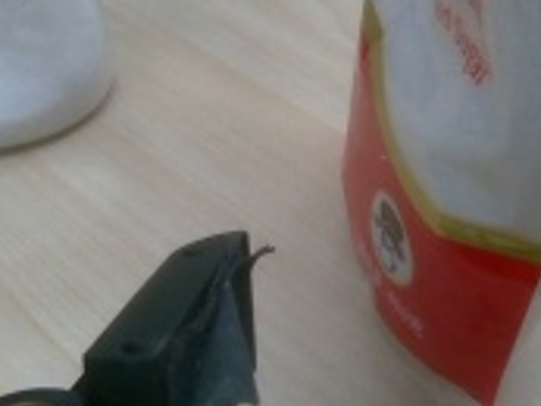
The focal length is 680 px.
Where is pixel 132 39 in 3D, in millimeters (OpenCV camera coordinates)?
(-53, -66, 289)

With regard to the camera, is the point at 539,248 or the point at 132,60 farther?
the point at 132,60

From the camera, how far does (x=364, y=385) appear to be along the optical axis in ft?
0.56

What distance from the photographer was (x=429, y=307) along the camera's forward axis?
0.486 feet

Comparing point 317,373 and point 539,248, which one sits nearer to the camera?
point 539,248

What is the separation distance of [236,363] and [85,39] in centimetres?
16.9

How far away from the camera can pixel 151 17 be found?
0.30 m

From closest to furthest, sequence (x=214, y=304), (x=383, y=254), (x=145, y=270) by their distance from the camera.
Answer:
1. (x=214, y=304)
2. (x=383, y=254)
3. (x=145, y=270)

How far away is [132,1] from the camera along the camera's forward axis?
310 mm

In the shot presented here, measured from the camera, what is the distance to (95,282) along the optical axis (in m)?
0.20

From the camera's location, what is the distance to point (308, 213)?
21.5cm

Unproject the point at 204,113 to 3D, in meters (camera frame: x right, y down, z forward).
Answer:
(-0.022, -0.032, 0.251)

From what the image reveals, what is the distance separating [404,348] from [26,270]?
106mm

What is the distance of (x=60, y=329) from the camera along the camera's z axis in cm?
18.5

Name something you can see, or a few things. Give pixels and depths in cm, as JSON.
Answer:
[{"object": "pouch", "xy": [508, 92], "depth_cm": 10.7}]

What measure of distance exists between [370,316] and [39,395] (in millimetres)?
124

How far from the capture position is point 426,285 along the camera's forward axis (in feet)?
0.48

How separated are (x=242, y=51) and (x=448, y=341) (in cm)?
17.0
